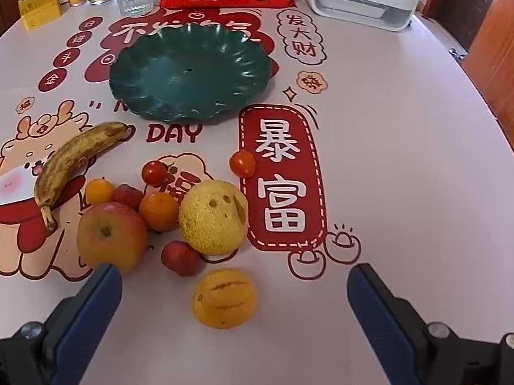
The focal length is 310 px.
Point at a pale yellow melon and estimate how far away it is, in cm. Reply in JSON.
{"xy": [214, 217], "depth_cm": 24.2}
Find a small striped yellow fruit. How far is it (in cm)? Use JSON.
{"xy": [224, 297], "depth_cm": 22.2}
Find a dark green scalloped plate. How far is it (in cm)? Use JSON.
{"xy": [192, 75], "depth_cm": 43.1}
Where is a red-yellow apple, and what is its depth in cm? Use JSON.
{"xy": [112, 234], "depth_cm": 24.4}
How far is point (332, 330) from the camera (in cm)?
25.5
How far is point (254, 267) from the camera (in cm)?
28.8
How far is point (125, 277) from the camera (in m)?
0.274
